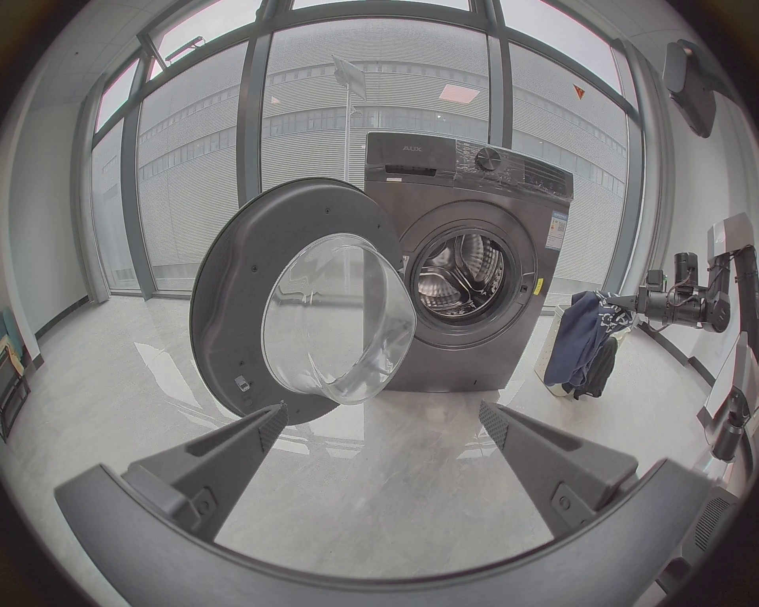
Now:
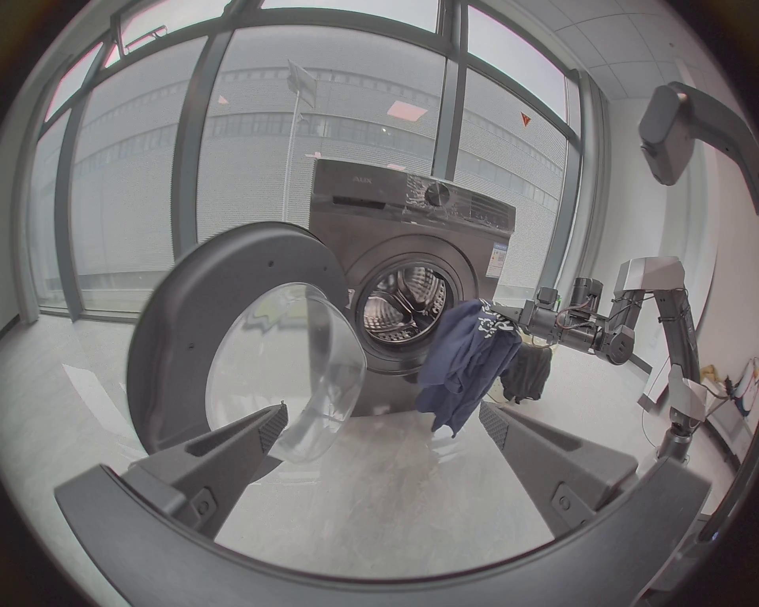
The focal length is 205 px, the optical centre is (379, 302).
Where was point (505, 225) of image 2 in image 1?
[563, 192]
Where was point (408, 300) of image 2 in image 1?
[466, 277]
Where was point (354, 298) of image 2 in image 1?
[408, 264]
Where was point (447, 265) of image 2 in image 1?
[503, 233]
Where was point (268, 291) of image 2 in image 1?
[325, 236]
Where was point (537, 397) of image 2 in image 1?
[598, 394]
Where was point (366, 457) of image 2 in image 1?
[410, 431]
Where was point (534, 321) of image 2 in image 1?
moved
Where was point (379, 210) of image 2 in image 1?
[431, 177]
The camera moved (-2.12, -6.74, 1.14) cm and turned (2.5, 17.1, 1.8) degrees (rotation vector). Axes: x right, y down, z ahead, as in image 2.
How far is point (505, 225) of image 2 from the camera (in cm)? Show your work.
Match in image 1: (563, 192)
Lens distortion: too large to triangulate
Depth: about 53.8 cm
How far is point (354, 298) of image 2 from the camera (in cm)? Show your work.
Match in image 1: (408, 264)
Lens distortion: small
With the camera's turn undone = (408, 264) rotated by (-2.5, -17.1, -1.8) degrees = (345, 273)
Disparity in y = 273 - 298 = -25 px
Pixels from centre = 273 - 302 = -29 px
Depth = (focal length * move down - pixels from centre * move ahead) / disparity = (205 * (-6.74) - (-29) * 1.14) / (-25) = (-1381.7 - (-33.06)) / (-25) = -1348.64 / (-25) = 53.9 cm
